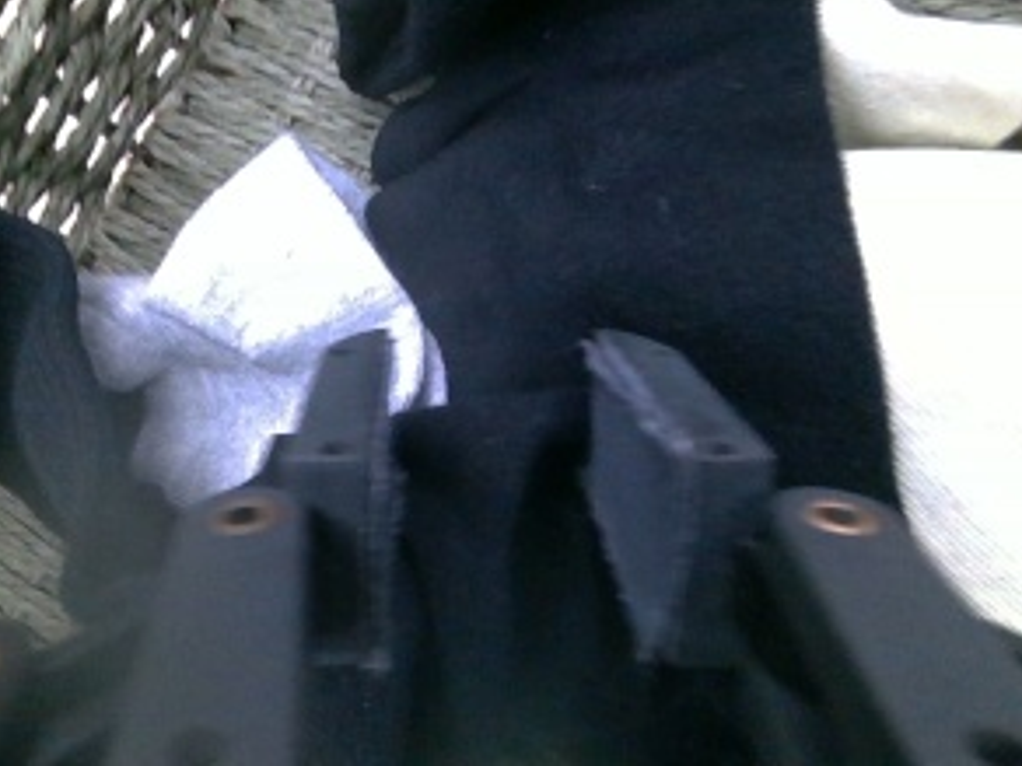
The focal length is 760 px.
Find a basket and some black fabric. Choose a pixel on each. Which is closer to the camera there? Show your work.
Basket: at (131, 57), depth ≈ 16.7 cm
Black fabric: at (610, 180), depth ≈ 11.5 cm
Compare the depths: 11.5 < 16.7
Answer: black fabric
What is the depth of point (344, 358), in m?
0.096
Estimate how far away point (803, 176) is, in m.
0.102
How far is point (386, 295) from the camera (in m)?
0.140
